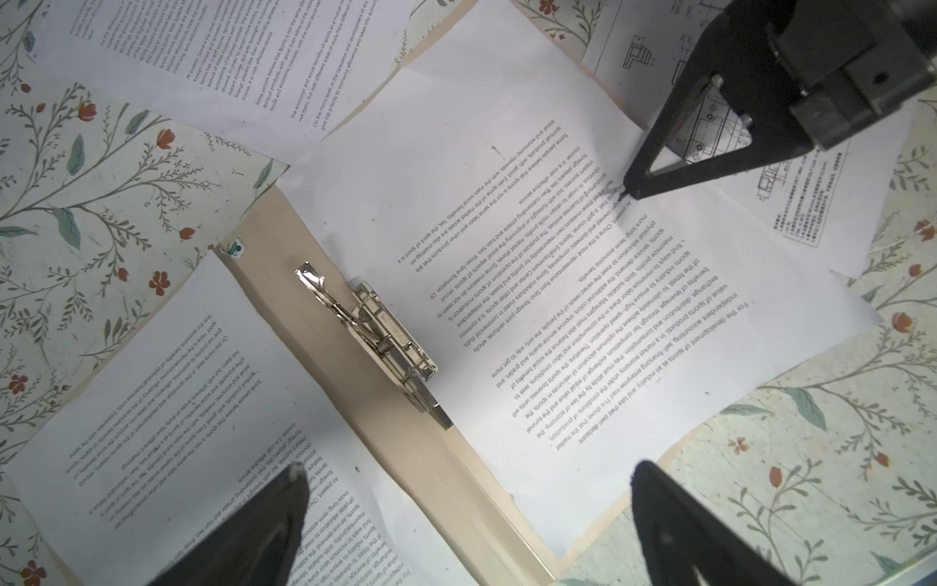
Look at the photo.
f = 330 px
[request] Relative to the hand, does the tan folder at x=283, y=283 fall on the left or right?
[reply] left
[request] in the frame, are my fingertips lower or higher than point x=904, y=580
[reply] higher
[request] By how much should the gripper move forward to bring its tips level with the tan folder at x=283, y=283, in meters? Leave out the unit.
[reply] 0.152
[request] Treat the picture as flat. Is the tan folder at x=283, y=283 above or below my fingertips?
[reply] above
